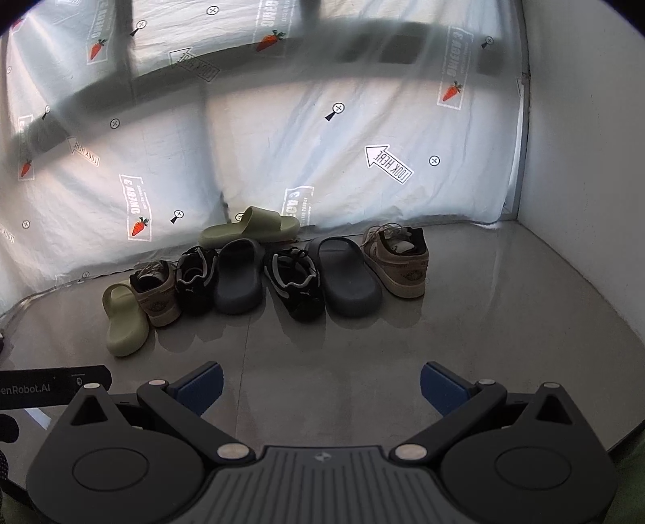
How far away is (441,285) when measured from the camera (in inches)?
22.49

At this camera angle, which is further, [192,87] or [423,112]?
[423,112]

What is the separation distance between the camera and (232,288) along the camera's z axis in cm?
56.7

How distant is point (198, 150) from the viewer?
625mm

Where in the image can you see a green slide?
[123,321]

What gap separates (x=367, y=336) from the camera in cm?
47.9

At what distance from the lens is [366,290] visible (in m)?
0.522

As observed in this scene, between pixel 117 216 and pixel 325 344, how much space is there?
0.720 m

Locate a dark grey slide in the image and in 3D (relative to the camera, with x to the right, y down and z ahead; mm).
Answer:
(239,280), at (-164, -26, 585)

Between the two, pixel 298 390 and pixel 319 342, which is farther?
pixel 319 342

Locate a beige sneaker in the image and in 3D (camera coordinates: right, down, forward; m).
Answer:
(157, 292), at (-0.305, -0.002, 0.502)

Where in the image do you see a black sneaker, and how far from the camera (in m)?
[198,280], 0.530 m

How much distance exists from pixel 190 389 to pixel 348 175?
70.3cm

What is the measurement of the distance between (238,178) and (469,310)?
597 millimetres

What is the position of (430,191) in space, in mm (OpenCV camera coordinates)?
(293, -276, 741)

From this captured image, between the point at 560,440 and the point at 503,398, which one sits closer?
the point at 560,440

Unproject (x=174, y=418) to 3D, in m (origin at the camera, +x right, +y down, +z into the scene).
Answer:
(-0.039, 0.033, 0.068)

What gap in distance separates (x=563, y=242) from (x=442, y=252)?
37.0cm

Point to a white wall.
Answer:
(585, 161)

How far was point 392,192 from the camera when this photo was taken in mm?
735

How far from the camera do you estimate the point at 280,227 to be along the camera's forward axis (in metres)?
0.713

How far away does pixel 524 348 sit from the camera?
0.411 meters
